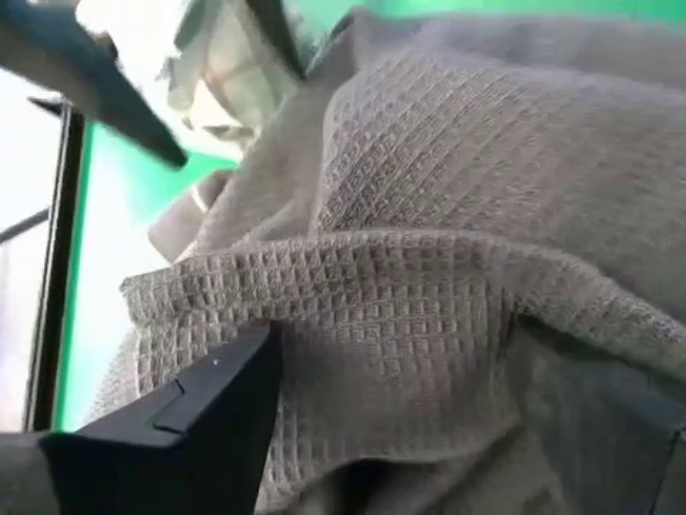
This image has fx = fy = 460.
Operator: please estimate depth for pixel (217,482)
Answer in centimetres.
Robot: 6.7 cm.
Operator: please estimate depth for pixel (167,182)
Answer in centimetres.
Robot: 47.4 cm.
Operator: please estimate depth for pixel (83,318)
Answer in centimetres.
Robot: 47.9 cm.
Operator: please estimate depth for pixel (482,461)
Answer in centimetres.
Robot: 11.4 cm.
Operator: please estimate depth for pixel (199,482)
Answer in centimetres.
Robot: 6.1 cm.
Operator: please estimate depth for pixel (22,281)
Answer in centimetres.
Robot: 201.4 cm.
